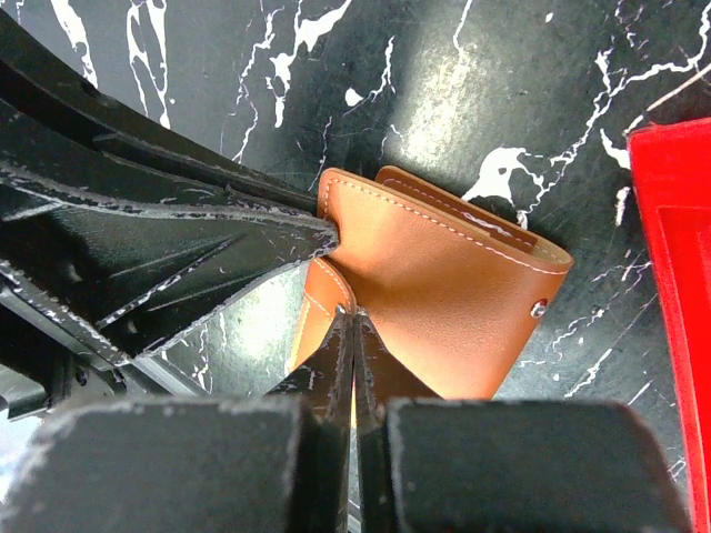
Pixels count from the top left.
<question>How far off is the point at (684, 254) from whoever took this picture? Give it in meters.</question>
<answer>Estimated at 0.088 m.</answer>
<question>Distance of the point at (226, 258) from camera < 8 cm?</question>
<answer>No</answer>
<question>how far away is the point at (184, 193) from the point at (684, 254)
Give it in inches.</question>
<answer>It's about 4.6 in.</answer>
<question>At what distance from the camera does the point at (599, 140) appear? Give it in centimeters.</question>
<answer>That's 11.9 cm.</answer>
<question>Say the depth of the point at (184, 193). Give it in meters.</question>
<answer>The depth is 0.114 m.</answer>
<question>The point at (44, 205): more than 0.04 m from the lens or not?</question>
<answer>Yes</answer>
